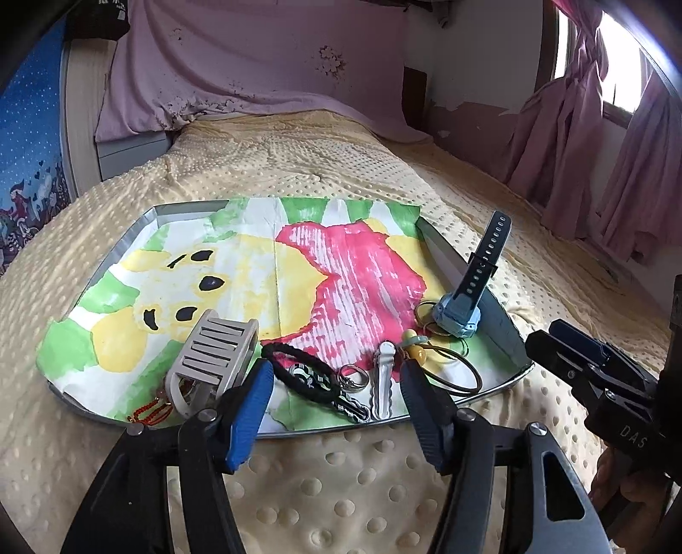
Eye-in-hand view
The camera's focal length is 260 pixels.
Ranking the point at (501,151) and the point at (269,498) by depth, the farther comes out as the point at (501,151).
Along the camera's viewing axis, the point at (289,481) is 4.3 inches out.
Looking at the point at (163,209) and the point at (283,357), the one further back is the point at (163,209).
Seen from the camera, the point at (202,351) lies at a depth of 4.2 inches.
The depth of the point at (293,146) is 25.2 inches.
